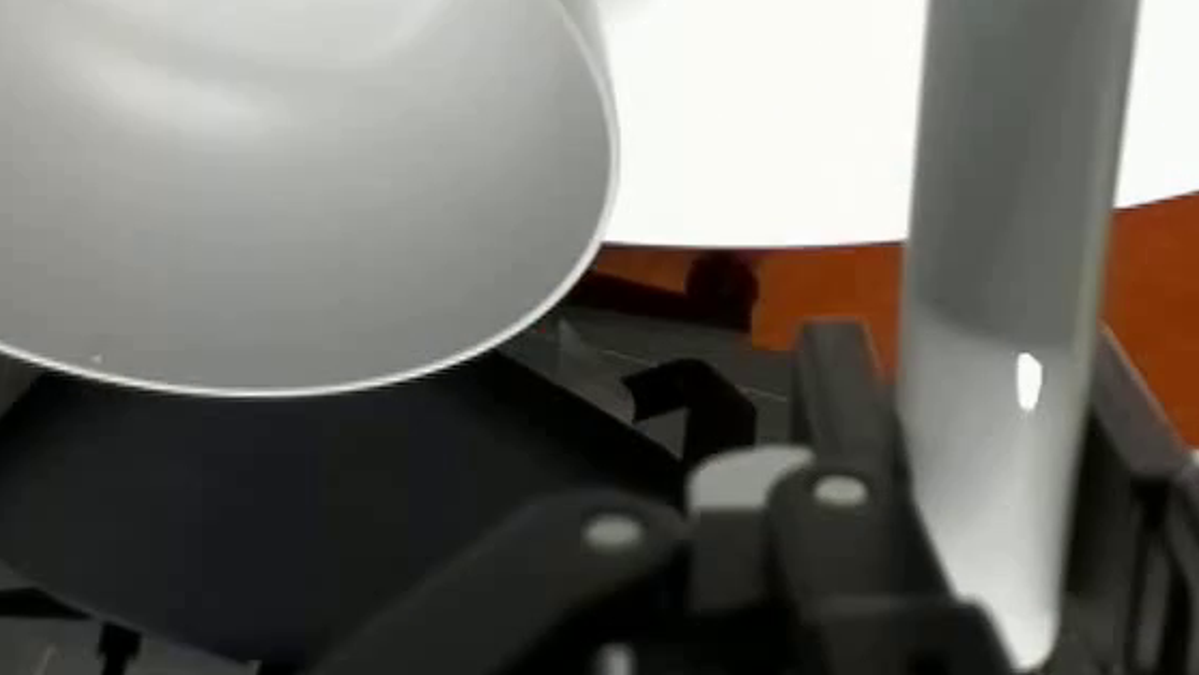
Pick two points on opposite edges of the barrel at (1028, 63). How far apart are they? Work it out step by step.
Actual size ≈ 1.8 cm
Edges: (925, 53), (1128, 73)
Apparent size = √((1128 − 925)² + (73 − 53)²) = 204 px
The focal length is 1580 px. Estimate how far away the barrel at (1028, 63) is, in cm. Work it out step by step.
Distance from the camera = focal length × actual size ÷ apparent size = 1580 × 1.8 ÷ 204 = 13.9 cm
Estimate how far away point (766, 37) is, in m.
0.374
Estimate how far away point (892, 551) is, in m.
0.119
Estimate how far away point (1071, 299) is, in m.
0.144
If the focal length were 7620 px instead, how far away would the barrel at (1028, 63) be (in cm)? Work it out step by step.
Distance from the camera = focal length × actual size ÷ apparent size = 7620 × 1.8 ÷ 204 = 67.2 cm
